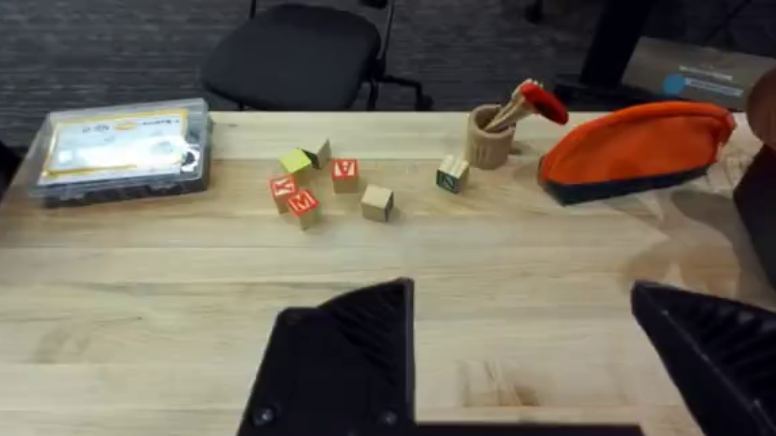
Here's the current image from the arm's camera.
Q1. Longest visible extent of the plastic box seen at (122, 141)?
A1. I'd put the plastic box seen at (122, 141) at 8.8 inches.

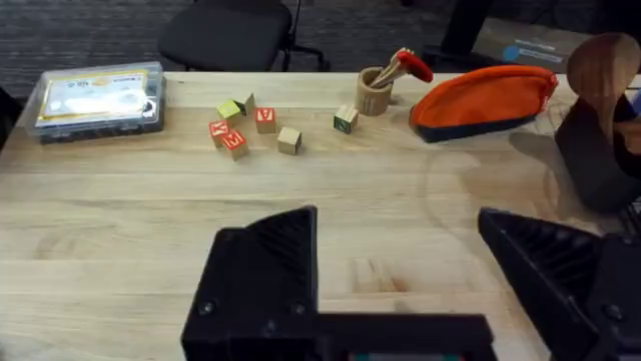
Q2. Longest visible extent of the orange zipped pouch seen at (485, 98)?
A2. I'd put the orange zipped pouch seen at (485, 98) at 9.1 inches.

